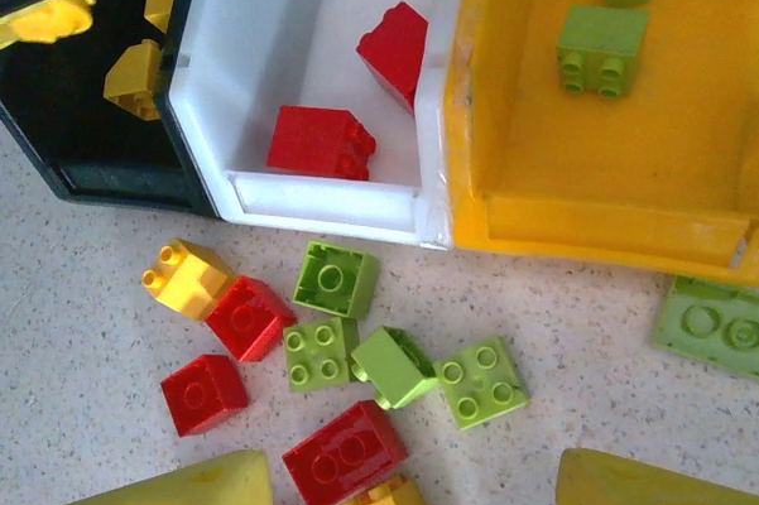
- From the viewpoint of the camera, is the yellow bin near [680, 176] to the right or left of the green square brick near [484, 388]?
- Right.
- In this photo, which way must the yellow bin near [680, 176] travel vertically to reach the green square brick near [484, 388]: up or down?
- Down.
